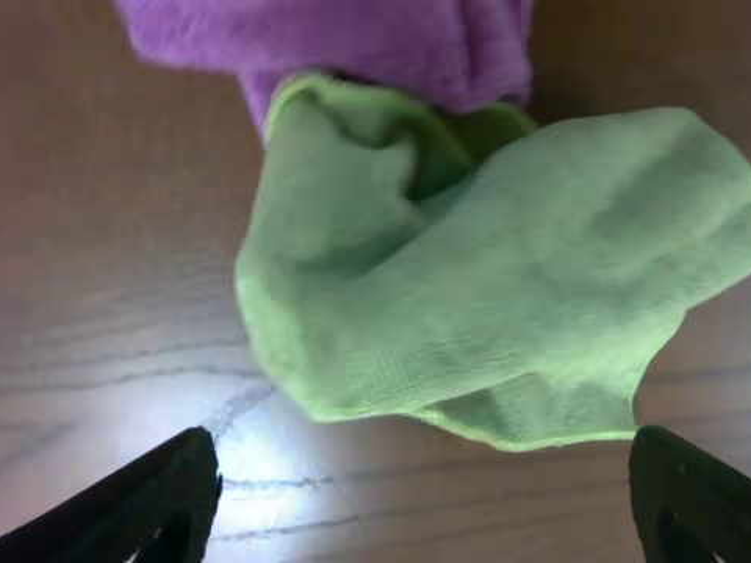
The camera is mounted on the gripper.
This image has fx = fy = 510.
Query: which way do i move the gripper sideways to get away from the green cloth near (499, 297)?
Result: left
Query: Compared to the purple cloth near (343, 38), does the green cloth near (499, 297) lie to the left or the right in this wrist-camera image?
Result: right
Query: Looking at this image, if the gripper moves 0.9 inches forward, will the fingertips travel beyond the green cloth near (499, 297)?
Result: nope
